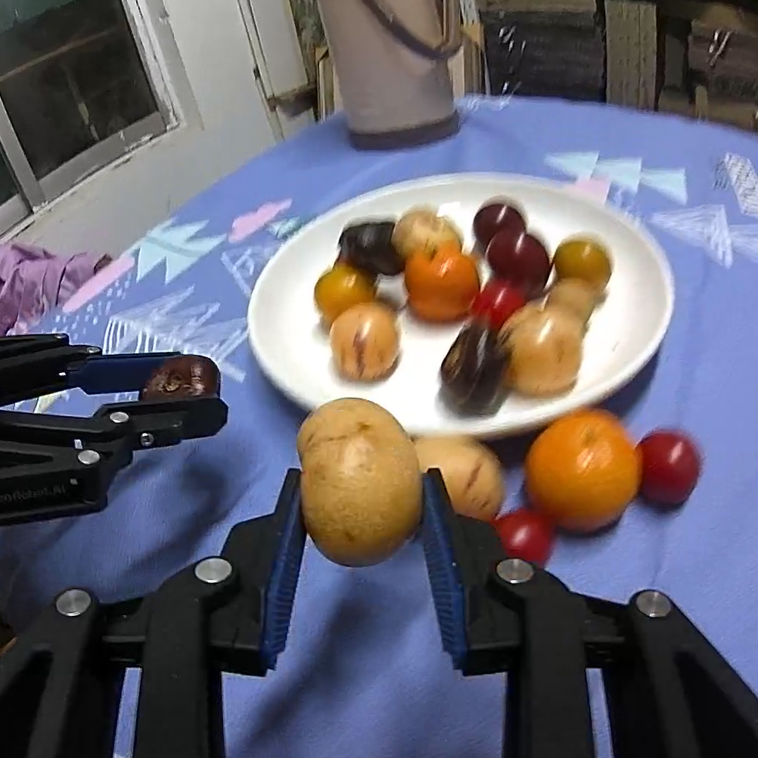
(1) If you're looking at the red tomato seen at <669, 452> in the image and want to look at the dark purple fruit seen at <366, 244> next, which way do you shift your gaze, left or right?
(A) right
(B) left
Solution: (B)
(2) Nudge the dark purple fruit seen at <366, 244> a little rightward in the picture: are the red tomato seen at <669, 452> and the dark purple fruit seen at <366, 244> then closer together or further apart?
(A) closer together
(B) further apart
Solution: (A)
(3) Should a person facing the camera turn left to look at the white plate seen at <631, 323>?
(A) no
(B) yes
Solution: (B)
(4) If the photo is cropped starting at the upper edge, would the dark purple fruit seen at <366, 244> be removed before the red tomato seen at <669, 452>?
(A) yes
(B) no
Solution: (A)
